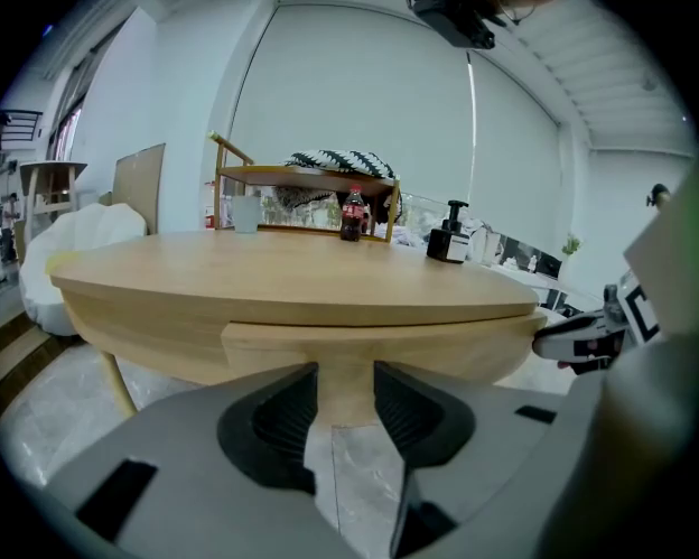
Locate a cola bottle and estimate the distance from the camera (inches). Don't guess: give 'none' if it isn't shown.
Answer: (353, 214), 18 in
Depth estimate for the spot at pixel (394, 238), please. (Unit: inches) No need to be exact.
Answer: Around 41 in.
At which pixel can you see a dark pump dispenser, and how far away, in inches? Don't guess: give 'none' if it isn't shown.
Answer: (449, 236), 13 in
